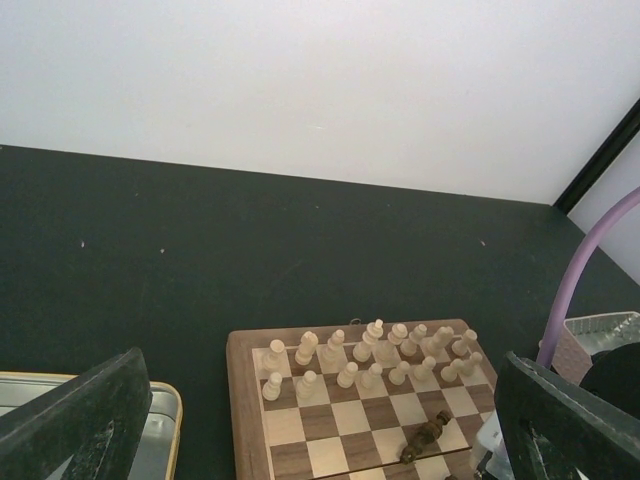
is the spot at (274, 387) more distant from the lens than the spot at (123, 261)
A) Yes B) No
B
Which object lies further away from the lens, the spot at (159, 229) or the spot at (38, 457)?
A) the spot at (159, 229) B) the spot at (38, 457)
A
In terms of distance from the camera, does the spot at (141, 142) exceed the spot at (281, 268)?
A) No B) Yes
B
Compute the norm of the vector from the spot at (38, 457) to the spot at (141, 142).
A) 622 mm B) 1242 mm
A
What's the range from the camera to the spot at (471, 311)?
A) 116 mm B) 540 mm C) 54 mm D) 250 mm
B
